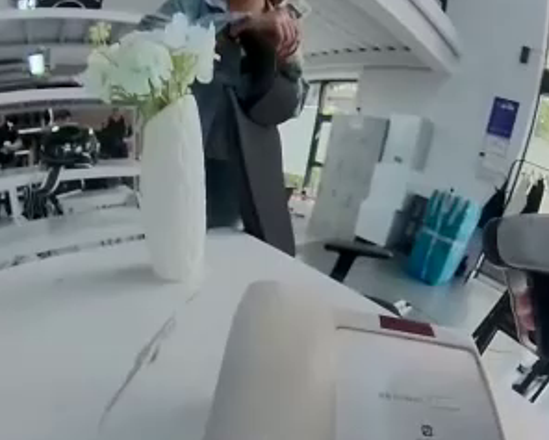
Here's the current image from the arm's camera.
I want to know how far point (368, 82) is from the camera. About 3.69m.
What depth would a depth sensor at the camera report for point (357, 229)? That's 3.58m.
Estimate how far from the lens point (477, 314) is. It's roughly 2.10m from the lens.
